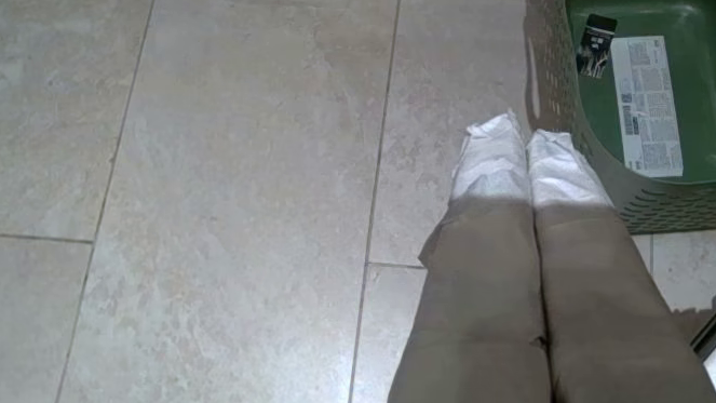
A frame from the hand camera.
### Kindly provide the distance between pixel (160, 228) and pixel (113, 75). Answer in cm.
approx. 22.4 centimetres

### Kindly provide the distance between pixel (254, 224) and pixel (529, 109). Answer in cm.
approx. 36.6 centimetres

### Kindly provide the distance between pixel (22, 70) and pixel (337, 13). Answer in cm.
approx. 42.2 centimetres

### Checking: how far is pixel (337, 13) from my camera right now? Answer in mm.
approx. 936 millimetres

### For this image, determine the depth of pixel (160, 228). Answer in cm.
approx. 89.3 centimetres

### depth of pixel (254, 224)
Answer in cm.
approx. 87.3 centimetres

